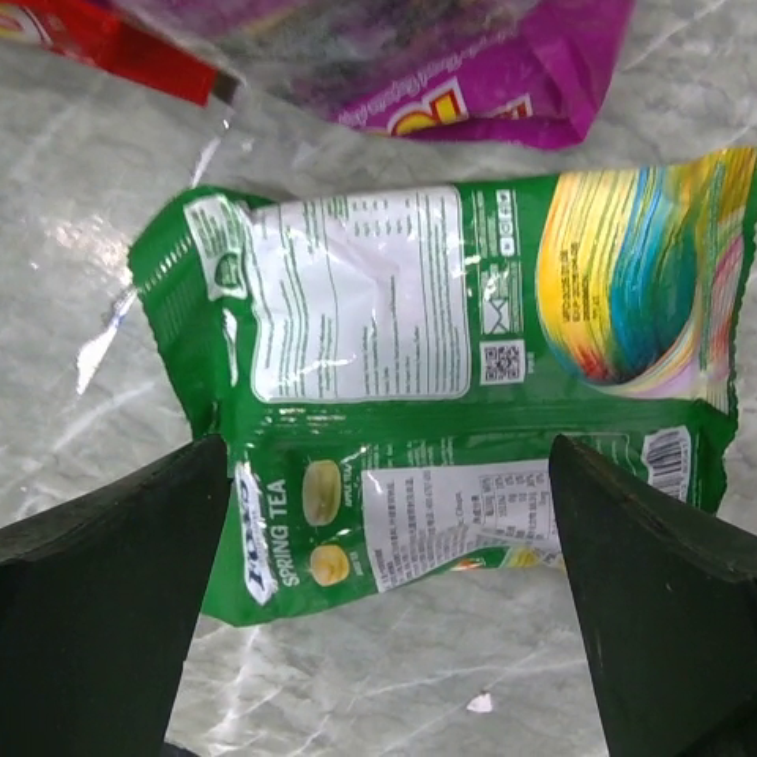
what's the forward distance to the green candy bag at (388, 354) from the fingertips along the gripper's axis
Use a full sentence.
Ignoring sideways offset, the green candy bag at (388, 354) is ahead of the fingertips along the gripper's pointing direction by 25 mm.

